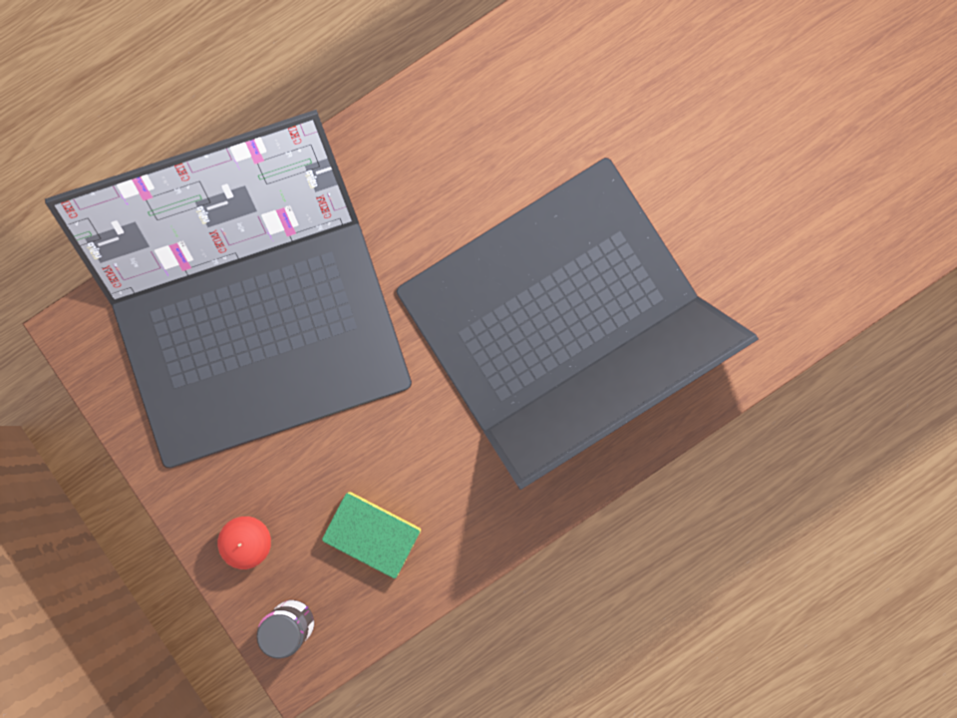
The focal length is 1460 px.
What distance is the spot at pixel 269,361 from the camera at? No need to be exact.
about 200 centimeters
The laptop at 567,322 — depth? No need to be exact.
about 200 centimeters
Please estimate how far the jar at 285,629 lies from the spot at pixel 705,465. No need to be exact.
about 110 centimeters
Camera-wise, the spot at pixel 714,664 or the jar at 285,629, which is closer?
the jar at 285,629
